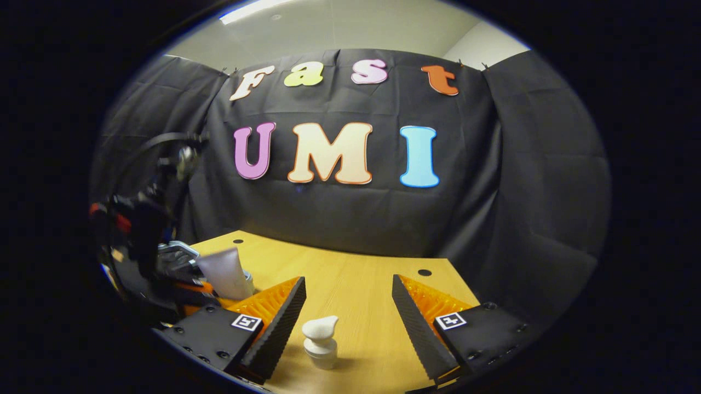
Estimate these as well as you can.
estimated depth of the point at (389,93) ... 68.5cm.
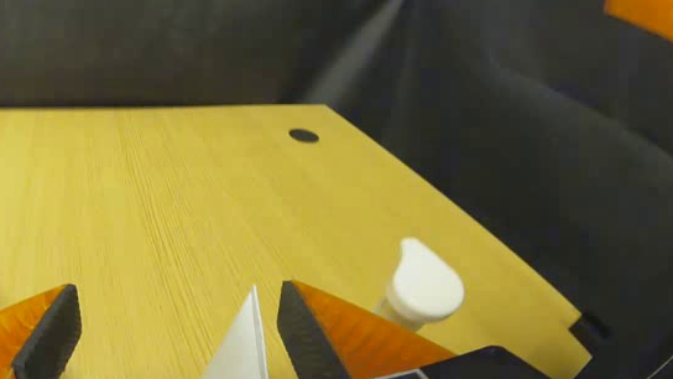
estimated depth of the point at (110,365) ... 24.3cm.
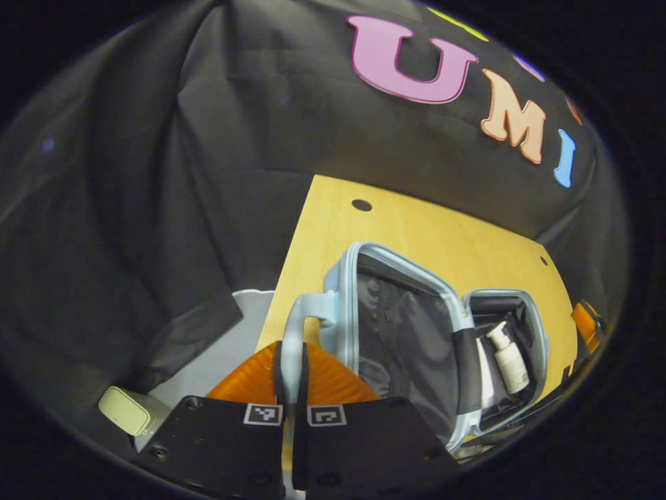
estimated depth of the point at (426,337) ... 27.6cm.
